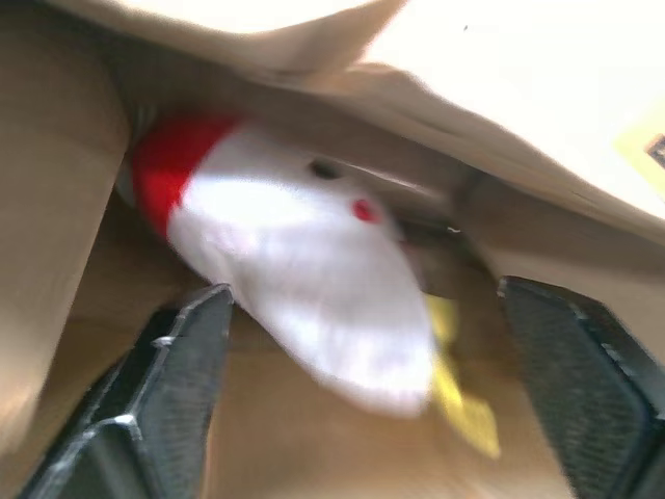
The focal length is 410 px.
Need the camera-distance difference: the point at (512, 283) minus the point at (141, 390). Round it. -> 4 cm
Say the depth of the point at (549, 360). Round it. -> 8 cm
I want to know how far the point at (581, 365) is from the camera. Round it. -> 7 cm
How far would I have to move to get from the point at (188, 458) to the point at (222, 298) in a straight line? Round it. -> 4 cm
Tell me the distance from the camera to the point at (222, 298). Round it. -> 10 cm
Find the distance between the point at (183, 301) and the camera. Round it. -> 8 cm
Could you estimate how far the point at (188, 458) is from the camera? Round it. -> 7 cm
